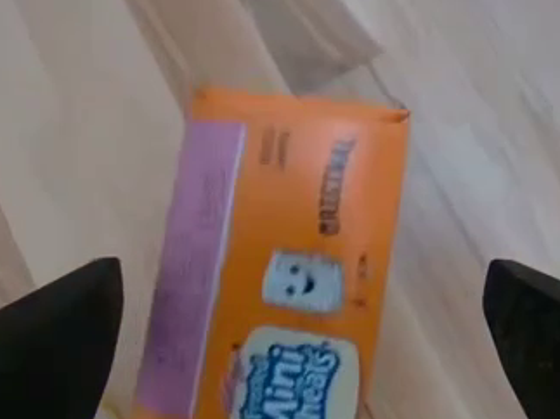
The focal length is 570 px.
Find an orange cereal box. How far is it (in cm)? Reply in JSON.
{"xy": [274, 281], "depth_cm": 9.8}
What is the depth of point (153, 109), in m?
0.232
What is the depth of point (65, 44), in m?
0.239
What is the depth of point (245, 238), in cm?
10.0
